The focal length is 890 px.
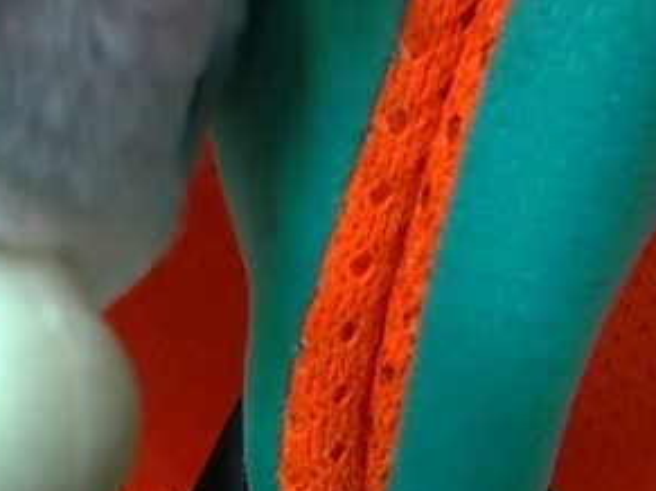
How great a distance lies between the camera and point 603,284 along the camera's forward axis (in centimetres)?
6.0

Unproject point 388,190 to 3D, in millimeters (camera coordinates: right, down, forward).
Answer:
(4, -3, 59)

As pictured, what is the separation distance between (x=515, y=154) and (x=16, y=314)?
31mm

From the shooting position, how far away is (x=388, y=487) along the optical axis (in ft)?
0.219

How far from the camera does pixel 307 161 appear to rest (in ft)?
0.201

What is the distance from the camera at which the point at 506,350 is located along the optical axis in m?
0.060

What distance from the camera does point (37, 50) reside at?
0.169ft

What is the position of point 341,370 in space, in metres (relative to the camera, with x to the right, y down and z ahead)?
(0.001, 0.009, 0.063)

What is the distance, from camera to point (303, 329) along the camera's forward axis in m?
0.064

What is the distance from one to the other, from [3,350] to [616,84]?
39mm

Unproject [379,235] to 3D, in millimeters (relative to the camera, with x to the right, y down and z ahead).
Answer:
(3, -1, 60)

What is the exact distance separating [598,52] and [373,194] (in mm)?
16

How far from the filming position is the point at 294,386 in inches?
2.55

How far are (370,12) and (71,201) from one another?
0.022 metres

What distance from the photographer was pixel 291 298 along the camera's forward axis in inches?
2.54

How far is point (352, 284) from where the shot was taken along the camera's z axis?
0.061 metres

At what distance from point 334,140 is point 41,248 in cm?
2.0
